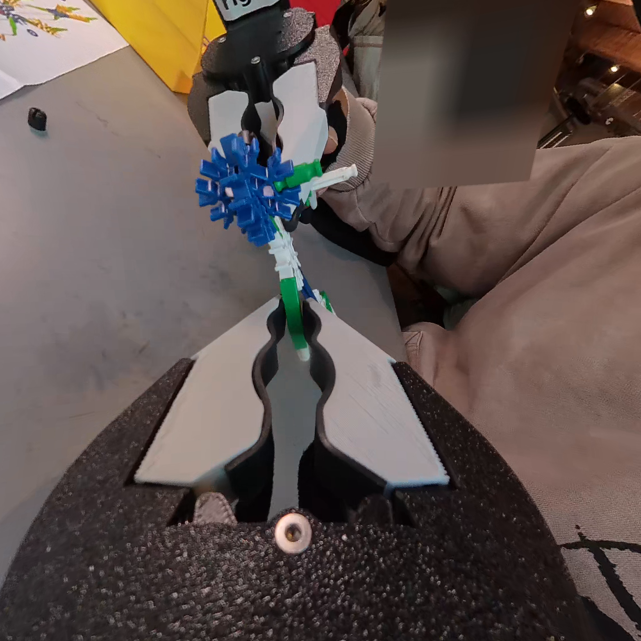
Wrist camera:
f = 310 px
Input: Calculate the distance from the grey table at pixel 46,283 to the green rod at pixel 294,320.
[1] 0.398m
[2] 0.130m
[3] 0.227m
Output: 2
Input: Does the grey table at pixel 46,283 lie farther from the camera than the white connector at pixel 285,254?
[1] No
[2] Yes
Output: 2
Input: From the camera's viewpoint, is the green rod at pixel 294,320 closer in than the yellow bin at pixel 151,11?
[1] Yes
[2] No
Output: 1
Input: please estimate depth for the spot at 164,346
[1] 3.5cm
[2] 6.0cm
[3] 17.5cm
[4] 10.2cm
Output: 3
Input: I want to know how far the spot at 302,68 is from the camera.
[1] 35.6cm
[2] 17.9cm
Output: 2
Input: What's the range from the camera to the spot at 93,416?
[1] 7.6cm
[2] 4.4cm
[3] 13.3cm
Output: 3
